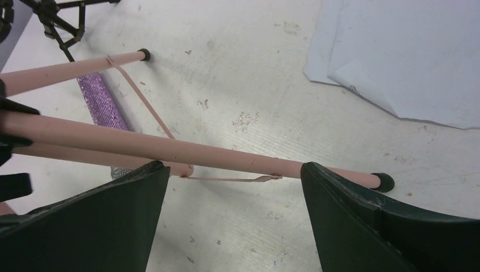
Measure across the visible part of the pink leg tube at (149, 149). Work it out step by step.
Physical span ≈ 1.2 cm
Edge pixels: (148, 158), (151, 135)
Apparent span = √((151 − 148)² + (158 − 135)²) = 23 px
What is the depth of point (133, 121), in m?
0.392
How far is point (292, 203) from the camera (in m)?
0.288
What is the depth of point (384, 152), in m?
0.269
